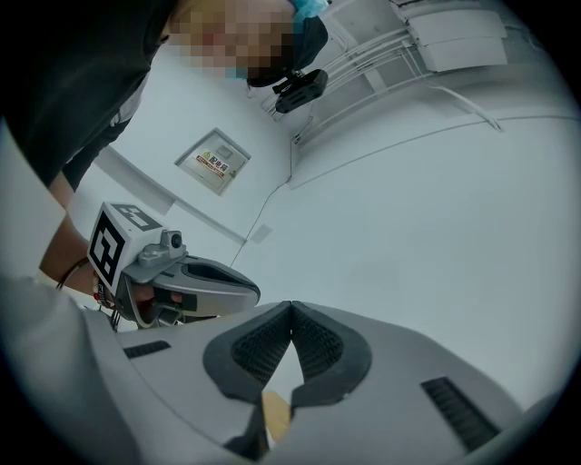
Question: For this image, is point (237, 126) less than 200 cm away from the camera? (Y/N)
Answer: Y

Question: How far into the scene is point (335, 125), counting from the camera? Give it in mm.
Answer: 1370 mm

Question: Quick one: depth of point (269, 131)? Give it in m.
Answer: 1.468 m

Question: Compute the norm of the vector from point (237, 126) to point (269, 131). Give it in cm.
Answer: 42.5 cm

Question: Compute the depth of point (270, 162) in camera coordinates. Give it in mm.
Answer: 1434 mm

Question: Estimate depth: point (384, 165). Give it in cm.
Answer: 66.2 cm

